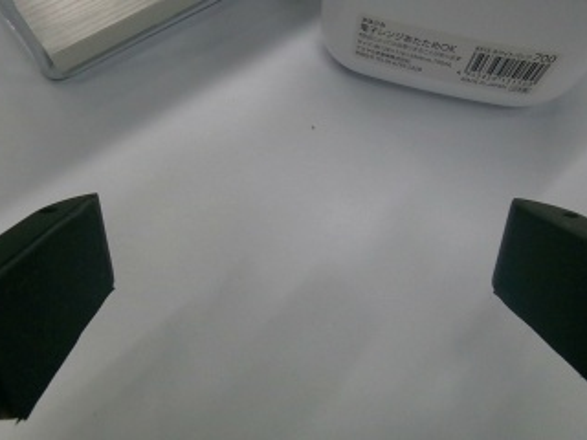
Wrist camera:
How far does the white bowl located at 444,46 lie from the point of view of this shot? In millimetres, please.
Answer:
144 millimetres
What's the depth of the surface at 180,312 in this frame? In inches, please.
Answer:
5.0 inches
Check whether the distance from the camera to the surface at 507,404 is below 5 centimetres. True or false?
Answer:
false
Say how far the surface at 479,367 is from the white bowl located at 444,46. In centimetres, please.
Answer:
10.8 centimetres
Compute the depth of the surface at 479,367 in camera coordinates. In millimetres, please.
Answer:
121 millimetres
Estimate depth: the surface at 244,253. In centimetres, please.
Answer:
13.6 centimetres
